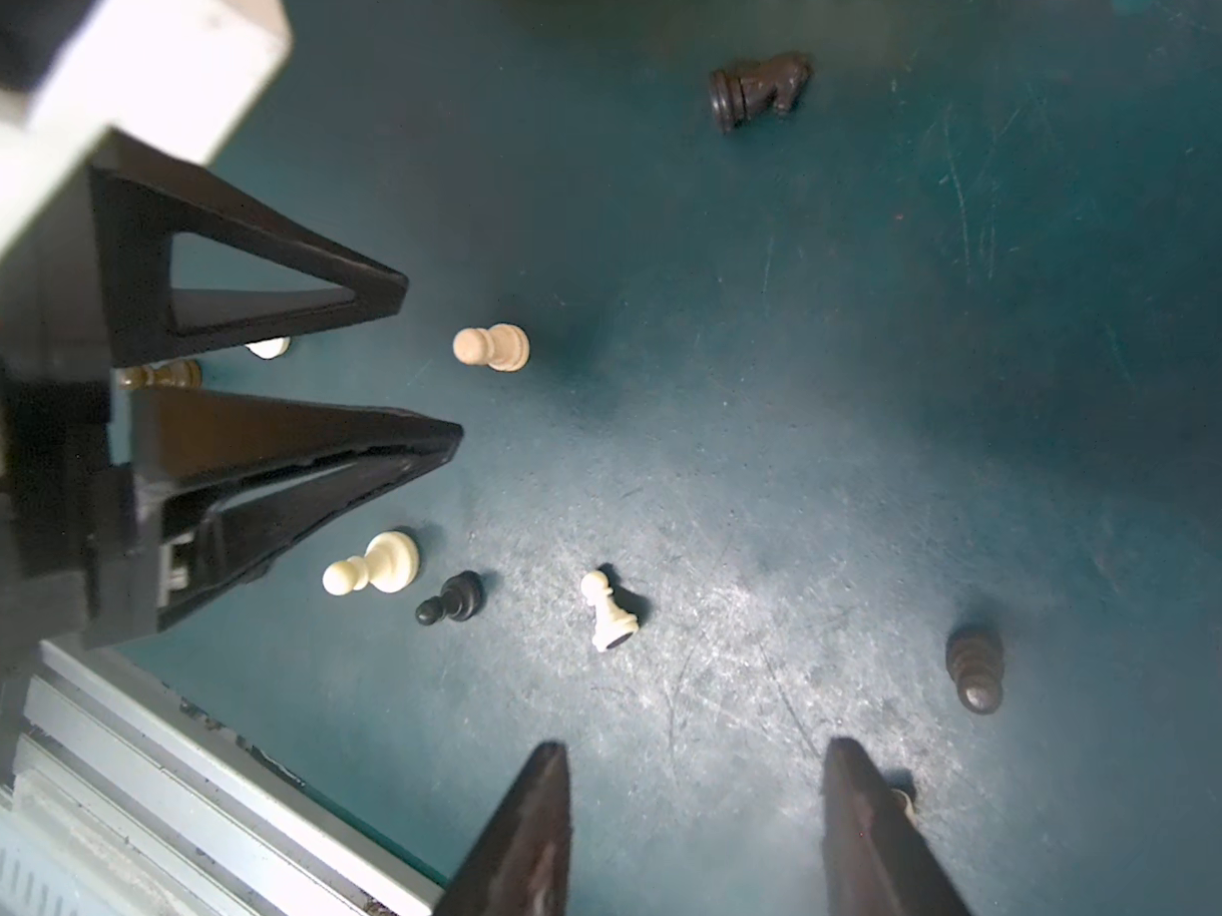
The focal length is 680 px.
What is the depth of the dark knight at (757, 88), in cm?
21.6
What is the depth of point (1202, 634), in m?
0.185
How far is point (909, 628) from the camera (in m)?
0.209
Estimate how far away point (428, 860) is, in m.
0.267
